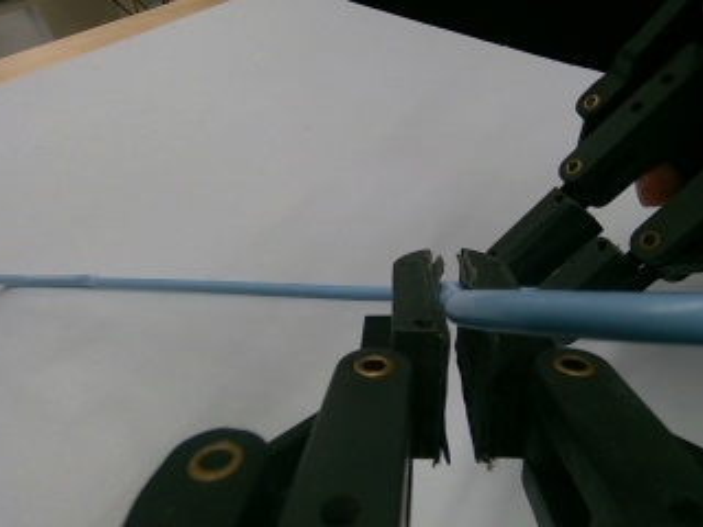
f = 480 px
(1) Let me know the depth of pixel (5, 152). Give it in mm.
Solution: Pixel (5, 152) is at a depth of 318 mm.
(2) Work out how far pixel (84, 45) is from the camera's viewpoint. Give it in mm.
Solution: Measured from the camera, pixel (84, 45) is 455 mm away.
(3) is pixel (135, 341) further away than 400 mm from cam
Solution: no
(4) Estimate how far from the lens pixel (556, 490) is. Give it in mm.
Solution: The image puts pixel (556, 490) at a depth of 69 mm.
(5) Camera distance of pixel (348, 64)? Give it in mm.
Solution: Pixel (348, 64) has a depth from the camera of 394 mm.
